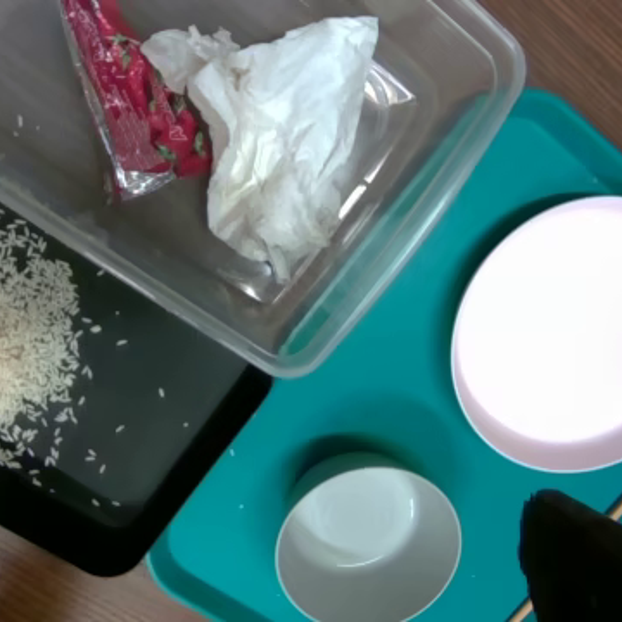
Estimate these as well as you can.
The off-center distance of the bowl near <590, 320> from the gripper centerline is 9.0 inches right.
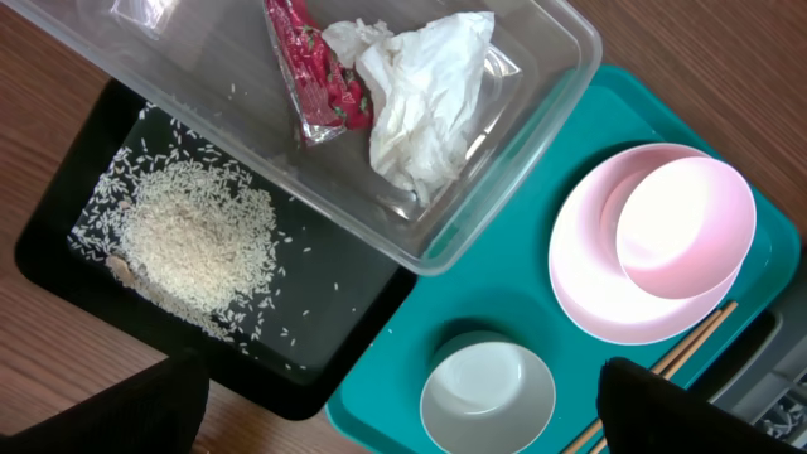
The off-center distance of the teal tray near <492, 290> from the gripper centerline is 3.2 inches right.
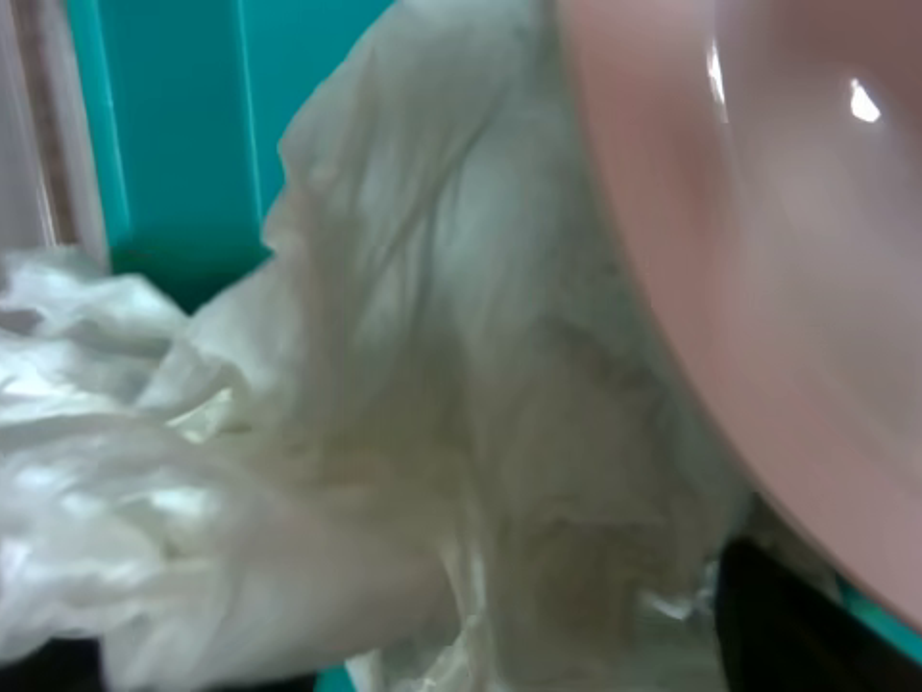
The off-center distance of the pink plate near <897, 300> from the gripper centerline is 1.8 inches right.
